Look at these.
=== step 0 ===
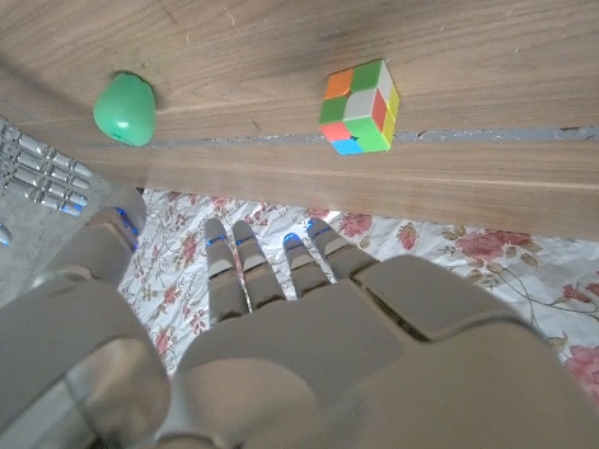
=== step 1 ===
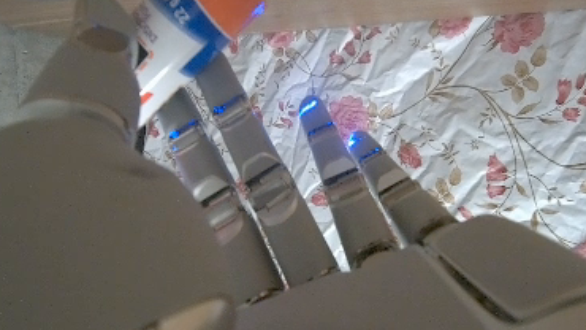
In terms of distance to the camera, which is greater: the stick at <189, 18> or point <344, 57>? point <344, 57>
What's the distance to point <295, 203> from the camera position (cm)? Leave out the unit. 12.0
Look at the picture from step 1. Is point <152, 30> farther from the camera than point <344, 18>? no
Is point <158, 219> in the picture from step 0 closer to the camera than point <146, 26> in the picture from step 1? no
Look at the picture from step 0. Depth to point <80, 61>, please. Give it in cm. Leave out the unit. 32.6
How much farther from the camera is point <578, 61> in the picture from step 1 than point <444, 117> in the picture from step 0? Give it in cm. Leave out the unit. 15.4
